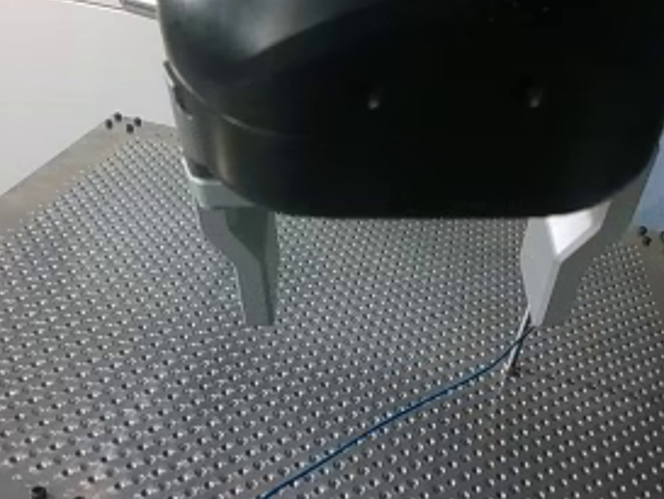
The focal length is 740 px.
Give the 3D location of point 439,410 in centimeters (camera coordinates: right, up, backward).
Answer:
(9.5, -14.3, -65.0)

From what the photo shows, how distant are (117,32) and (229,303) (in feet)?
3.259

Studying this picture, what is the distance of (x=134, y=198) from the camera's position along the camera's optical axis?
2.966 feet

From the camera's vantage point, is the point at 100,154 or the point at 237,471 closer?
the point at 237,471

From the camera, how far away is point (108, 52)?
1.567 meters

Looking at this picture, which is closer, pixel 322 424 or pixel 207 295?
pixel 322 424

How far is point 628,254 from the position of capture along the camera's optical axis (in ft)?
3.168

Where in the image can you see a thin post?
[514,356]

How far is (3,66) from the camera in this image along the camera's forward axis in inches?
64.73

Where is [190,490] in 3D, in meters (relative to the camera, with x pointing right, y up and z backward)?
(-0.103, -0.177, -0.537)

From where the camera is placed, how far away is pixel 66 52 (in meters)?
1.589

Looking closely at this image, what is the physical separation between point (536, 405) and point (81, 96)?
51.21 inches

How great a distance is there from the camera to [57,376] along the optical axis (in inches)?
24.44

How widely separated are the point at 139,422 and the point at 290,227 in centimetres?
36.5

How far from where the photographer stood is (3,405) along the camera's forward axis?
0.583 meters

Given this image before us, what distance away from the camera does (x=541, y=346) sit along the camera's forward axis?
0.755 meters

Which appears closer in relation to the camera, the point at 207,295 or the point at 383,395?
the point at 383,395

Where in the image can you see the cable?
(370, 432)

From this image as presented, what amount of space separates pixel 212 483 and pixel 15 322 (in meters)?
0.258
